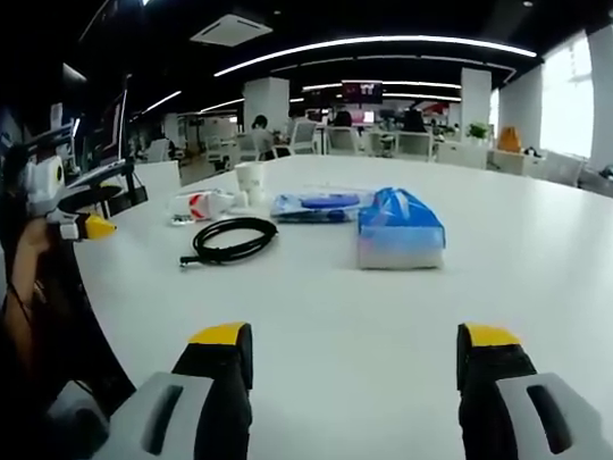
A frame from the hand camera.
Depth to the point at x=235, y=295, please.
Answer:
24.7 cm
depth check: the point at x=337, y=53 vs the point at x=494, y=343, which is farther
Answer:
the point at x=337, y=53
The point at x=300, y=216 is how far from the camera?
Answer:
41.9 cm
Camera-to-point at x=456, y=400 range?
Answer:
10.8 cm
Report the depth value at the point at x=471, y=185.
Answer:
63.3 cm
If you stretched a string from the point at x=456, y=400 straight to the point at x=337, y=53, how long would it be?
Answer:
563.9 cm
